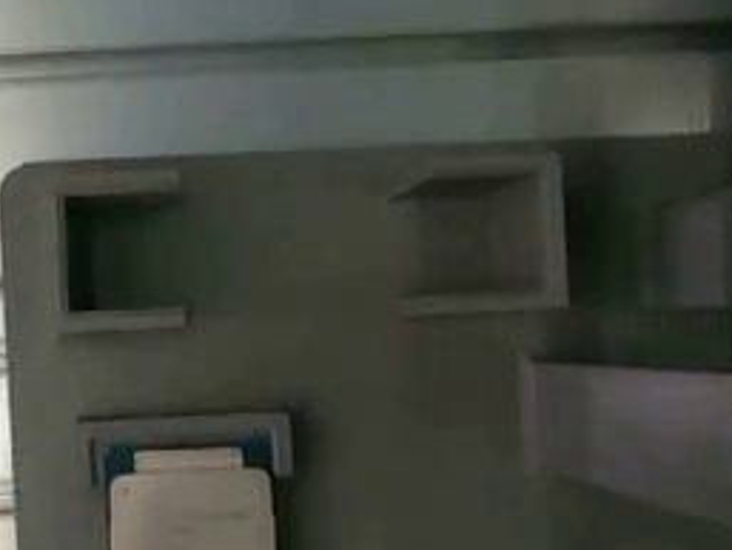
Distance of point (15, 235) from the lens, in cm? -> 29.6 centimetres.
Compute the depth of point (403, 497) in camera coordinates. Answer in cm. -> 31.6 centimetres.
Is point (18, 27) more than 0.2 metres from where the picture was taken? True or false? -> True.
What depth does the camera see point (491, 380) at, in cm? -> 32.2 centimetres.
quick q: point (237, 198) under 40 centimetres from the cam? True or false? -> True.
